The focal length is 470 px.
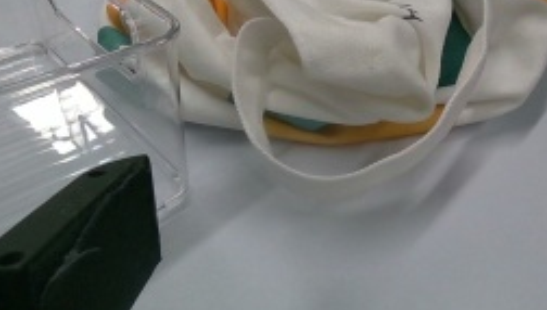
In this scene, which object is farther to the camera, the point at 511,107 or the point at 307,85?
the point at 511,107

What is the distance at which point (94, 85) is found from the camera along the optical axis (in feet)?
0.485

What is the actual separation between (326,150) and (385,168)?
45mm

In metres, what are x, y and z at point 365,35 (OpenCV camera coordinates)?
(0.036, -0.047, 0.181)

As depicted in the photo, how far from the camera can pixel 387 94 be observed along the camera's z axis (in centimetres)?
19.0

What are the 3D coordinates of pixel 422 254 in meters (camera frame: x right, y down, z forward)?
(0.060, 0.040, 0.186)

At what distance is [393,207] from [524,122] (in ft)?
0.365

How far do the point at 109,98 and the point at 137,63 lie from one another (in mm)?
15

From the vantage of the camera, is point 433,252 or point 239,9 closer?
point 433,252

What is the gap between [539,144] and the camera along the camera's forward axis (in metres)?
0.242

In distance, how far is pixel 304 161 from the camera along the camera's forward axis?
0.731 feet

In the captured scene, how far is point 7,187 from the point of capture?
0.195m

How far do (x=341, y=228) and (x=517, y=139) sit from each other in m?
0.122

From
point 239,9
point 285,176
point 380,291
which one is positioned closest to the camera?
point 380,291

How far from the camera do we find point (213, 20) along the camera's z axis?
0.700ft

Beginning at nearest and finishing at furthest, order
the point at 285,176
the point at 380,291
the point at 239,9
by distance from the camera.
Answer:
1. the point at 380,291
2. the point at 285,176
3. the point at 239,9

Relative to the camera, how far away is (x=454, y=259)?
0.608 feet

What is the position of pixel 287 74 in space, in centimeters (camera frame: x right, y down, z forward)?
(0.7, -3.4, 20.0)

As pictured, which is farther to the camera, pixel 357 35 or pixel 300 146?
pixel 300 146

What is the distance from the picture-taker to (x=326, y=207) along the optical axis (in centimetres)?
20.3

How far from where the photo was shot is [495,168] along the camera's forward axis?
0.227 m

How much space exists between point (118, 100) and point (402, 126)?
0.443 ft

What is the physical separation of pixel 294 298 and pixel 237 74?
3.51 inches
